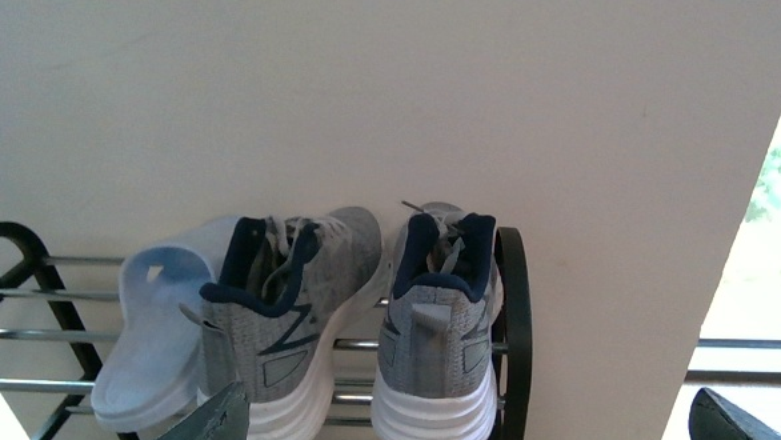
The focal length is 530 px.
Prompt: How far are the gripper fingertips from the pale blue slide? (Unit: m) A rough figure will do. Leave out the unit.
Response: 0.35

